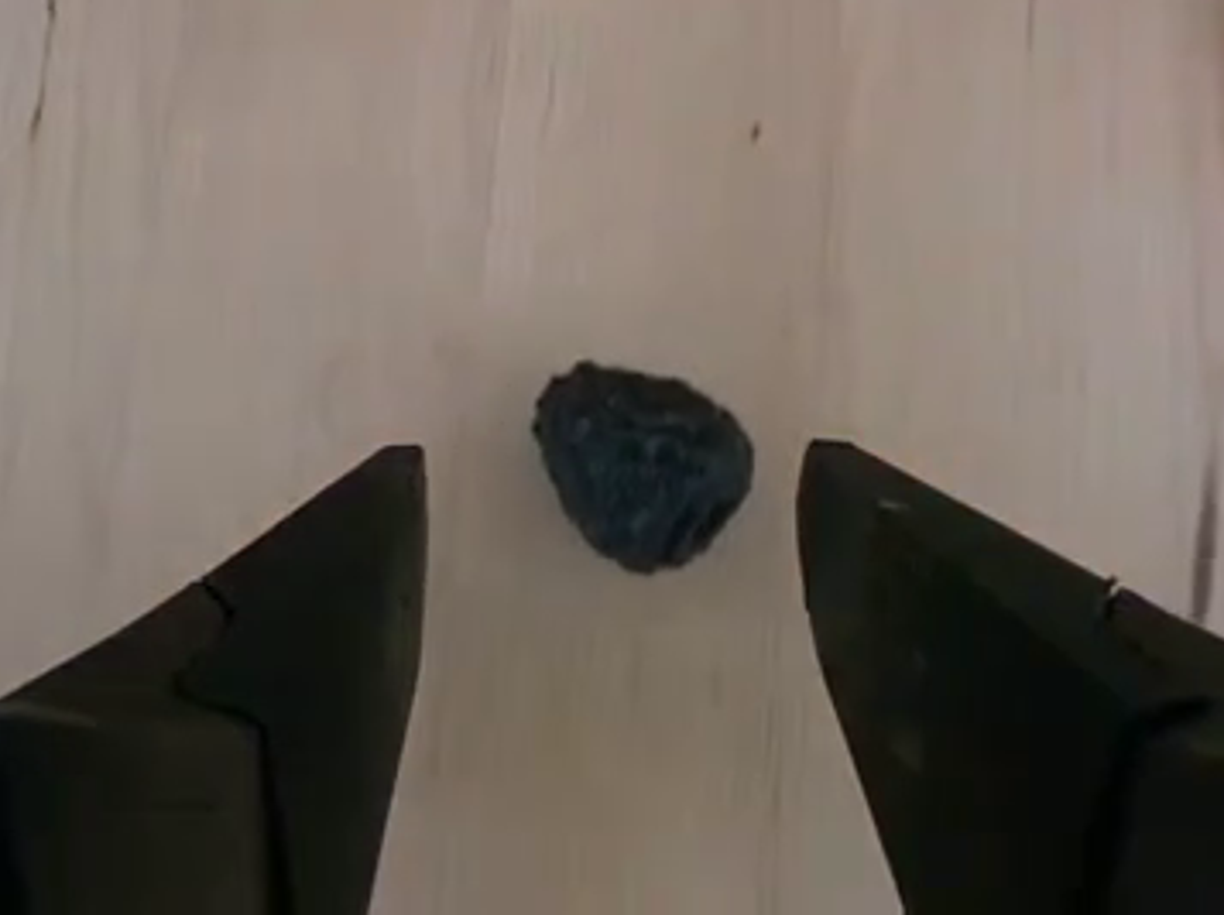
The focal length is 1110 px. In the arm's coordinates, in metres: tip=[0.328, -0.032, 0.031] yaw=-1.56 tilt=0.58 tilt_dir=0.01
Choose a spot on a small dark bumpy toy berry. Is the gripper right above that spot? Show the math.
Small dark bumpy toy berry: at (642, 467)
Going straight down, the gripper lands at: (573, 518)
Offset right in the picture ≈ 0.008 m
Offset up in the picture ≈ 0.006 m
Picture right, in the arm's axes = (cos(yaw), sin(yaw)) = (cos(-1.56), sin(-1.56)) = (0.011, -1.000)
Picture up, in the arm's axes = (-sin(yaw), cos(yaw)) = (1.000, 0.011)
Move = offset right × picture right + offset up × picture up = 0.008 × (0.011, -1.000) + 0.006 × (1.000, 0.011) = (0.006, -0.008) m
New position = tip + move = (0.328, -0.032) + (0.006, -0.008) = (0.334, -0.040) m
Distance to move = √(0.006² + (-0.008)²) = 0.010 m
Lined up (within 0.02 m)? 0.010 < 0.02, so yes
